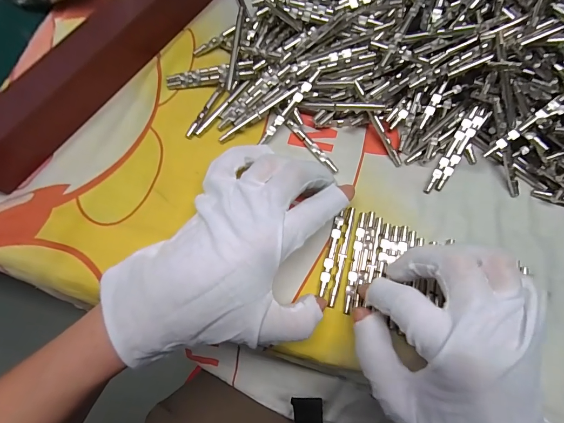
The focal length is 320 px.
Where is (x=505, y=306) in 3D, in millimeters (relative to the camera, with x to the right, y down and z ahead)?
(106, 45, 152)

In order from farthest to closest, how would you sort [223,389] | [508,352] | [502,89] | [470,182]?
[223,389] → [470,182] → [502,89] → [508,352]

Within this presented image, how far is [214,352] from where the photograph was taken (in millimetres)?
308

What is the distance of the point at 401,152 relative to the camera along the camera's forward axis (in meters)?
0.24

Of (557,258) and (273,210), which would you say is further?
(557,258)

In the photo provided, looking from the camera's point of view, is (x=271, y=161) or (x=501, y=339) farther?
(x=271, y=161)

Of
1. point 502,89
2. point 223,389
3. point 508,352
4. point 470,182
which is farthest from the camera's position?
point 223,389

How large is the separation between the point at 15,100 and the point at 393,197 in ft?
0.84

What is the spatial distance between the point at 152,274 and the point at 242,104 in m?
0.14

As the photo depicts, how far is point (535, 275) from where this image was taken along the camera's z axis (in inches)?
8.39

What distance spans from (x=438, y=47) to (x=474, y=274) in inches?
5.90

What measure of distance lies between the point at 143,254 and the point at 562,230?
0.928ft

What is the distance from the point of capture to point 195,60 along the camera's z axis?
25.6cm

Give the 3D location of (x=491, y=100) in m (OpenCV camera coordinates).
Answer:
(0.140, -0.074, 0.214)

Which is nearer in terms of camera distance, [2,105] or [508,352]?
[508,352]

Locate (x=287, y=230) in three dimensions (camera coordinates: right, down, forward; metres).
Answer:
(0.003, 0.011, 0.180)

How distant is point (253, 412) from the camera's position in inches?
12.62

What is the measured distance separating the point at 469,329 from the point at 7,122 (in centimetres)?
27.9

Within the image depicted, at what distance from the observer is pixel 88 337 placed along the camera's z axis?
173 mm

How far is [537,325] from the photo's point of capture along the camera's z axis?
15.0 centimetres

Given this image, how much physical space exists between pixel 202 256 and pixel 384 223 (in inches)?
4.95

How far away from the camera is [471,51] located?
209 mm

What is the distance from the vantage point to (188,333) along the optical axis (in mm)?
171
